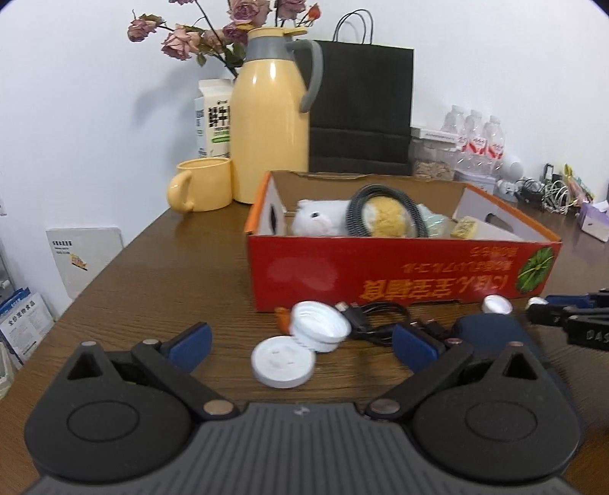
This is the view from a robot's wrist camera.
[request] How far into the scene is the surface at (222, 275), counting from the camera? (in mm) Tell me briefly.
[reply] 282 millimeters or so.
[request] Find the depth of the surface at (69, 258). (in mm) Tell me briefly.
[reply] Somewhere near 825 millimeters.
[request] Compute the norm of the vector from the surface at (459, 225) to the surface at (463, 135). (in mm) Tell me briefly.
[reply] Best guess: 491 millimeters.
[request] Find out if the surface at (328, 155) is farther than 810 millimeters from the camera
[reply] Nope
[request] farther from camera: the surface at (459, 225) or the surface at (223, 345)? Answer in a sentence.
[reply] The surface at (459, 225) lies farther out.
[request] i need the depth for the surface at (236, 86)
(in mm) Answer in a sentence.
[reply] The depth is 399 millimeters.
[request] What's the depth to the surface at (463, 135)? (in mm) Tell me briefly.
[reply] Around 600 millimeters.
